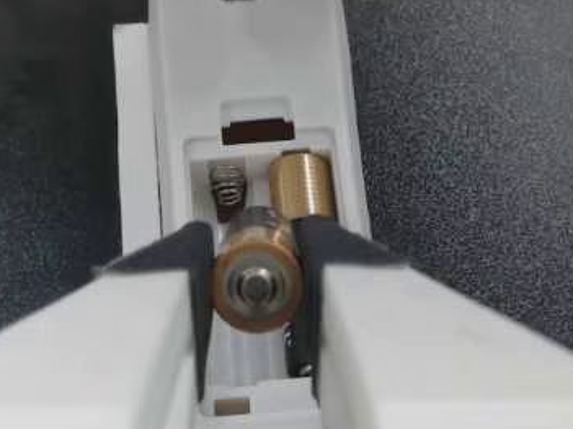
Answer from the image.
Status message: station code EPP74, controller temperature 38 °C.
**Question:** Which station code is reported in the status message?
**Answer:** The reported station code is EPP74.

**Question:** What distance is there between point x=528, y=283 and point x=262, y=66, in centimetres? Digits only.
**Answer:** 7.8

**Question:** What's the range from the camera to point x=570, y=300, in centimetres? Digits only.
**Answer:** 23.7

**Question:** Camera-to-contact spring at x=230, y=183 range, in centimetres? Digits only.
**Answer:** 22.7

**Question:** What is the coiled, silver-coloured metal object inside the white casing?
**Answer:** A metal spring

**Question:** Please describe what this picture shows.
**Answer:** A gripper holds a battery above the open compartment of a white device, which rests on a dark, speckled surface.

**Question:** Straight-line distance, point x=542, y=190 to the contact spring at x=230, y=183, in centimetres? Digits only.
**Answer:** 7.6

